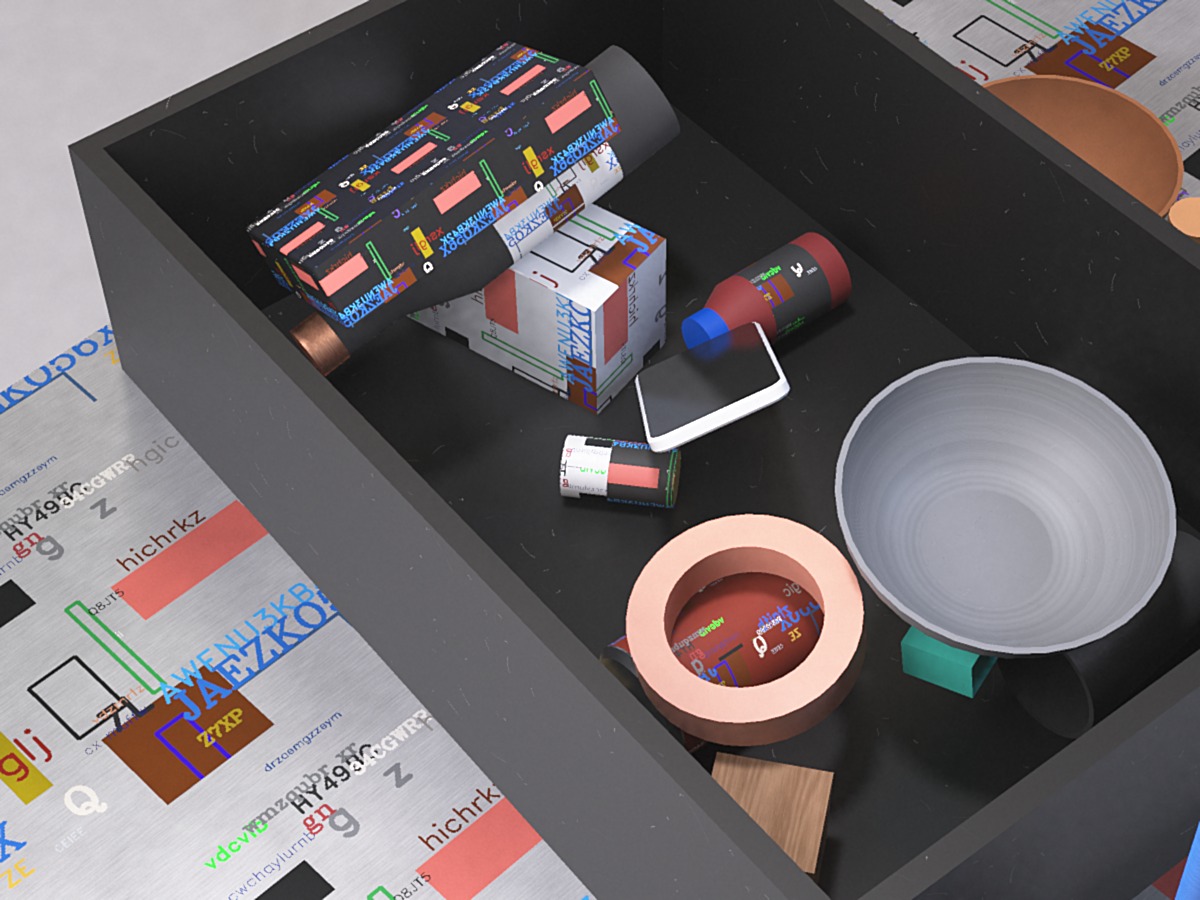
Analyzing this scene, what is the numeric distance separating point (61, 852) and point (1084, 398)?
0.541 metres

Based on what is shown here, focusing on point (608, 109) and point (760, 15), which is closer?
point (608, 109)

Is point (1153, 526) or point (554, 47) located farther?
point (554, 47)

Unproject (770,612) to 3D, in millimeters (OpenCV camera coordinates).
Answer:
(83, 79, 1170)

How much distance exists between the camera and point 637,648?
1125 millimetres

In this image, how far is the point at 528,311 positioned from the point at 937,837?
36.7 centimetres

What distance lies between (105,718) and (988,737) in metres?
0.444

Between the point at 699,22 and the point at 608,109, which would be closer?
the point at 608,109

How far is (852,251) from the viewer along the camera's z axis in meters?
1.424

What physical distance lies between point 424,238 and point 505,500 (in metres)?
0.180

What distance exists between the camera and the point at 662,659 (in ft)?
3.673

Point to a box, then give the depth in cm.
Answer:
(433, 181), 117.9 cm

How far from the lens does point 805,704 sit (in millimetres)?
1095

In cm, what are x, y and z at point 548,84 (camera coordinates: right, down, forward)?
(-2.6, -18.4, 121.0)

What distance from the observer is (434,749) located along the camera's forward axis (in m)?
1.200

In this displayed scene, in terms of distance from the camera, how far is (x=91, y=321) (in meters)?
2.564

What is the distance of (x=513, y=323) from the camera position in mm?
1332

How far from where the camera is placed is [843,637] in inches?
43.74

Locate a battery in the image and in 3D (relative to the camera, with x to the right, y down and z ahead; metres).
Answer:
(619, 472), at (0.010, 0.012, 1.276)
